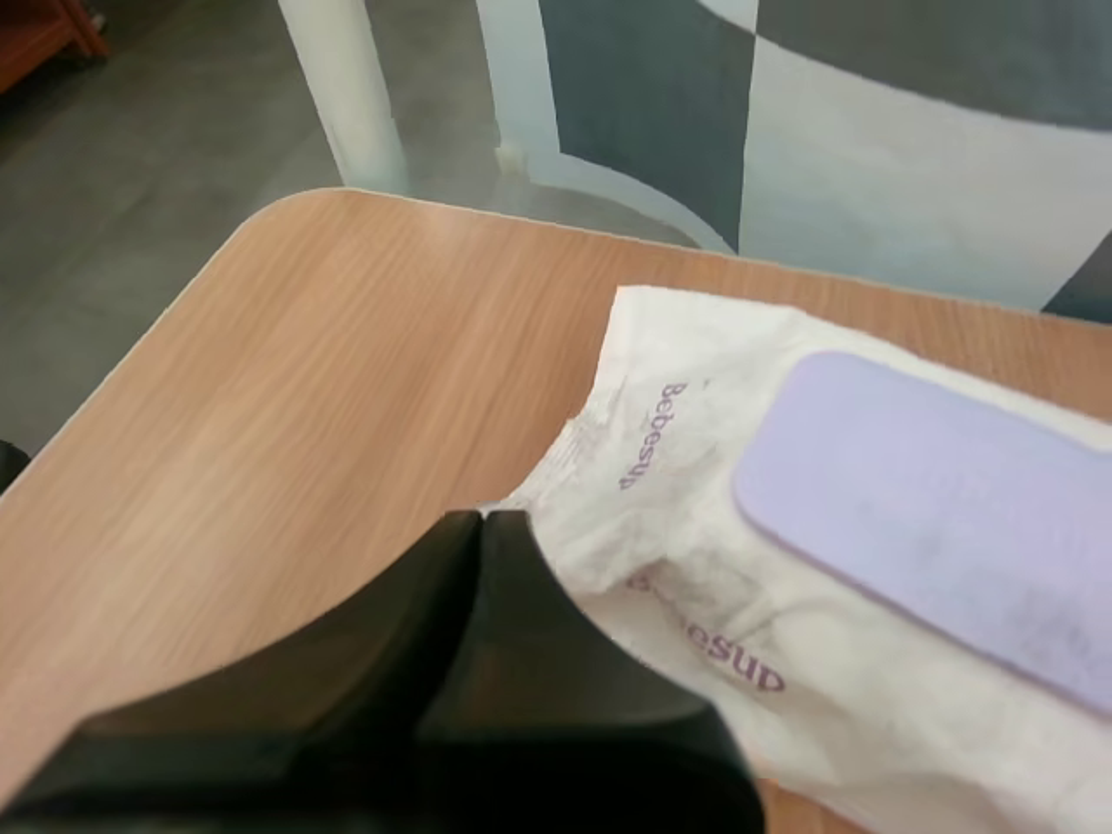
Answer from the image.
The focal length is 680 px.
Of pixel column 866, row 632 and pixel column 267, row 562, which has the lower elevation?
pixel column 267, row 562
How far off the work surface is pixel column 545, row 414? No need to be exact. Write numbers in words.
zero centimetres
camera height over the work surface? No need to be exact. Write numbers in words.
twenty-two centimetres
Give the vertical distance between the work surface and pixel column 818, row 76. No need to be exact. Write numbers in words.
eight centimetres
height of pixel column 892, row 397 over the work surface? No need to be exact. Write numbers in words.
eight centimetres
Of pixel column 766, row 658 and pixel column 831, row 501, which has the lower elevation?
pixel column 766, row 658
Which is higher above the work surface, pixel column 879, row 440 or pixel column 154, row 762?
pixel column 154, row 762
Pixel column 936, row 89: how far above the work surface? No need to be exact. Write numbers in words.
eight centimetres
